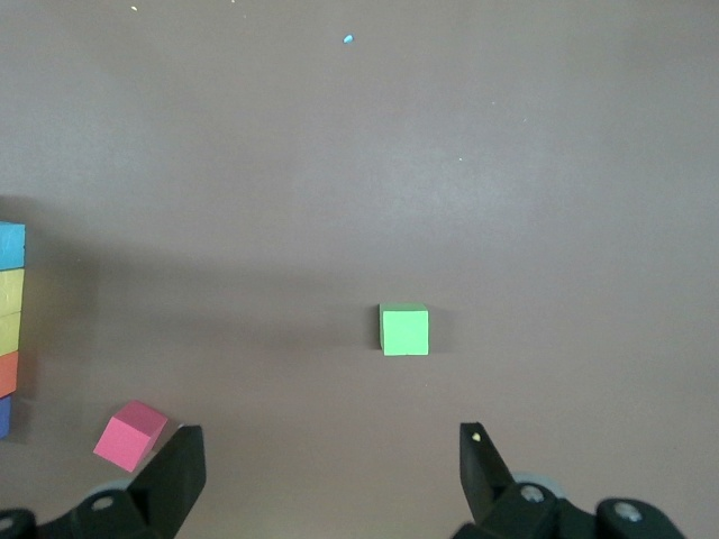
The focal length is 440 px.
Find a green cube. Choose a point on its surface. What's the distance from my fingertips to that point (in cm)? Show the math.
Where the fingertips would meet: at (333, 429), depth ~ 16.4 cm
Green cube: at (402, 320), depth ~ 56.7 cm
Ahead = object depth - fingertip depth = 56.7 - 16.4 = 40.3 cm
Right of the fingertips ~ 6.4 cm
Down from the fingertips ~ 0.4 cm
Straight-line distance = sqrt(ahead**2 + right**2 + down**2) = sqrt(40.3**2 + 6.4**2 + 0.4**2) = 40.8 cm
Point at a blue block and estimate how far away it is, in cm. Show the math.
Position in the image: (11, 230)
Opposite edges: (12, 224), (12, 268)
Apparent span = 268 - 224 = 44 px
True span ~ 6.2 cm
Distance = focal length * true span / apparent span = 440 * 6.2 / 44 = 62.0 cm
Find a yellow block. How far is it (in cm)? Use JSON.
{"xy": [11, 280], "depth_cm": 59.9}
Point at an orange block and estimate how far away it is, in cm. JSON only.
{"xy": [8, 362], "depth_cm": 62.0}
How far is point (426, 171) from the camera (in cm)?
60.2
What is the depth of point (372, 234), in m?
0.61
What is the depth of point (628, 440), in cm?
64.5
